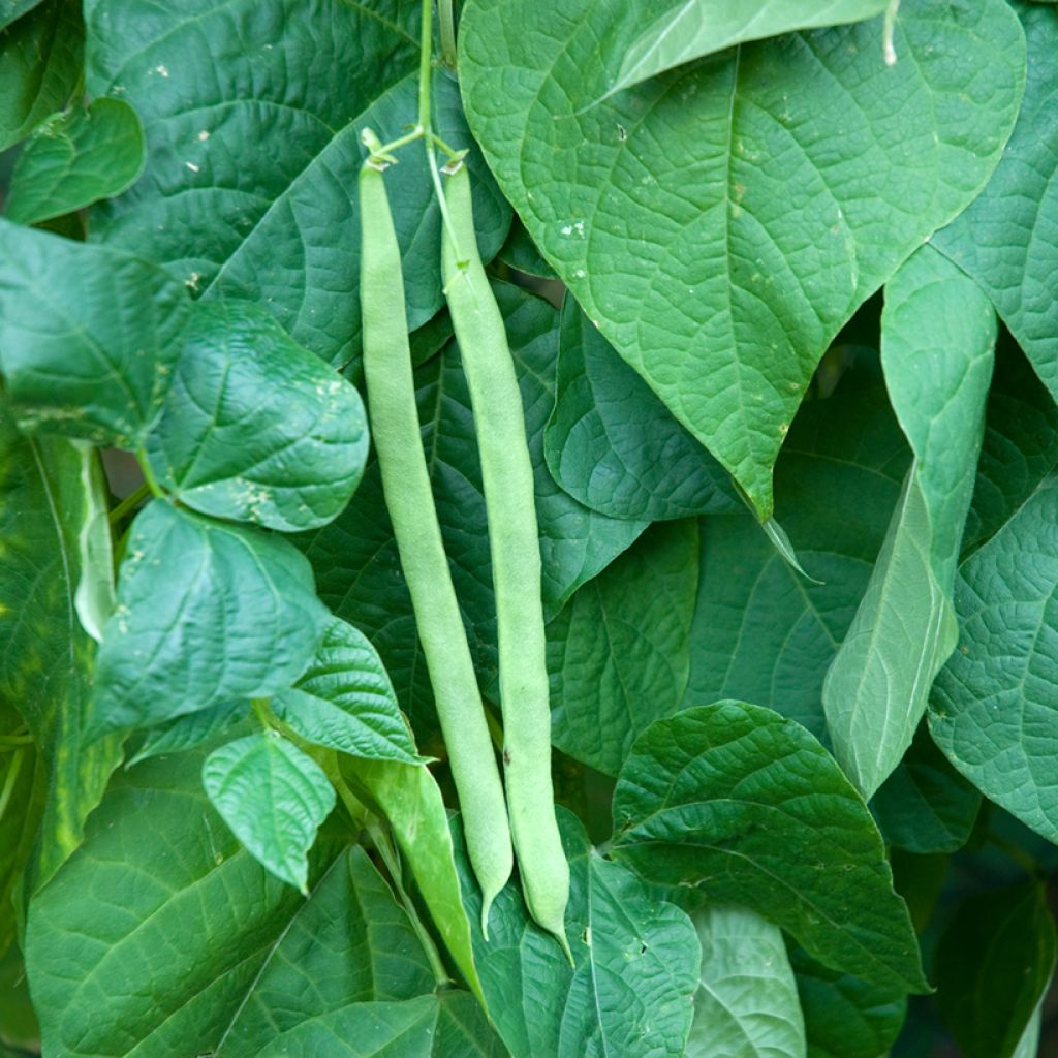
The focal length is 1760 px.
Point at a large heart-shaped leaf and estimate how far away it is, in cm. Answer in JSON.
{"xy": [765, 835], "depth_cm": 40.7}
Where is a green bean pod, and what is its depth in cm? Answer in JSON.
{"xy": [512, 565], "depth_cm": 36.9}
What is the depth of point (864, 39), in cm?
35.8
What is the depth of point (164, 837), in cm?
39.2
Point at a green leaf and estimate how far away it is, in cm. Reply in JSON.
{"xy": [921, 521], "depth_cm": 37.7}
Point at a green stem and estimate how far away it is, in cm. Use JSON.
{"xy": [405, 899], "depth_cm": 40.1}
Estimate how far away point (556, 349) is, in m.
0.399
